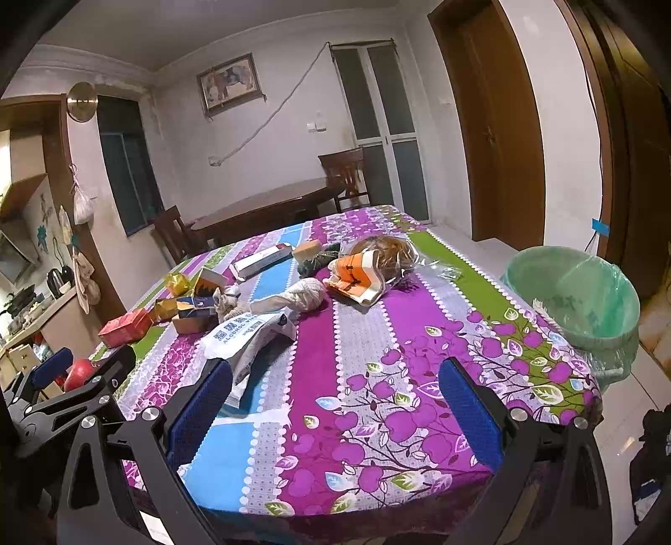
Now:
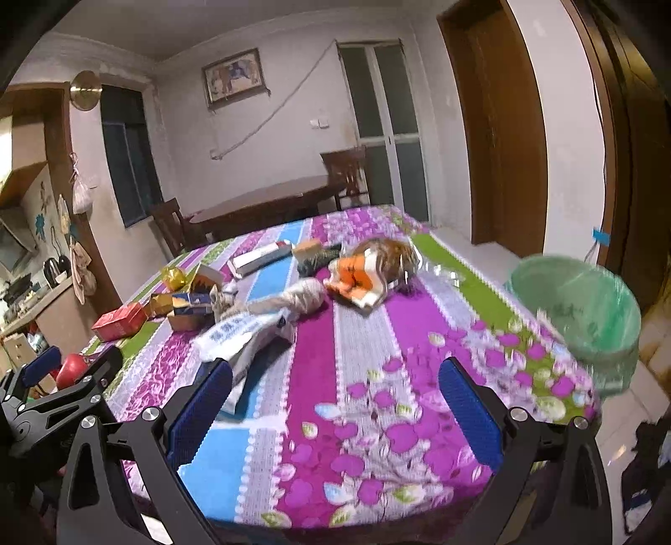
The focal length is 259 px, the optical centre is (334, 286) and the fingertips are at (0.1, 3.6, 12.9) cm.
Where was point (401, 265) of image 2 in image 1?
[397, 261]
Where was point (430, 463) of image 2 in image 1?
[428, 451]
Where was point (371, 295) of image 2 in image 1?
[370, 292]
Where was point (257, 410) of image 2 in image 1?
[261, 405]
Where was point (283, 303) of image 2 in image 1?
[284, 302]
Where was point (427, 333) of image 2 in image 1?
[424, 326]
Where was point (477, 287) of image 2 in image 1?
[474, 280]
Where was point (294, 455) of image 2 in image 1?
[297, 446]
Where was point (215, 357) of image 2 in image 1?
[216, 357]
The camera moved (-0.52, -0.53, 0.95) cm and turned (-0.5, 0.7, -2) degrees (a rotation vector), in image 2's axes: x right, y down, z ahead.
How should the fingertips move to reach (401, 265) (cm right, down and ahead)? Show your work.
In image 1: (397, 261)
Lens distortion: small
With the camera's turn undone = (397, 261) rotated by (0.5, -0.7, 2) degrees = (395, 261)
Disparity in x = 395 − 401 = -6 px, too small to triangulate
Estimated depth ≈ 33.3 cm
Right of the camera ≈ 8.8 cm
Down from the camera ≈ -2.9 cm
Offset = (right, down, depth) − fingertips = (8.8, -2.9, 33.3) − (0.1, 3.6, 12.9) = (8.7, -6.5, 20.4) cm
Between the fingers? no
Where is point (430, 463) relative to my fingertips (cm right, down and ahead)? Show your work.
In image 1: (428, 451)
Lens distortion: too large to triangulate
Estimated depth ≈ 13.0 cm
Right of the camera ≈ 6.2 cm
Down from the camera ≈ 11.5 cm
Offset = (right, down, depth) − fingertips = (6.2, 11.5, 13.0) − (0.1, 3.6, 12.9) = (6.1, 7.9, 0.1) cm
Between the fingers? no
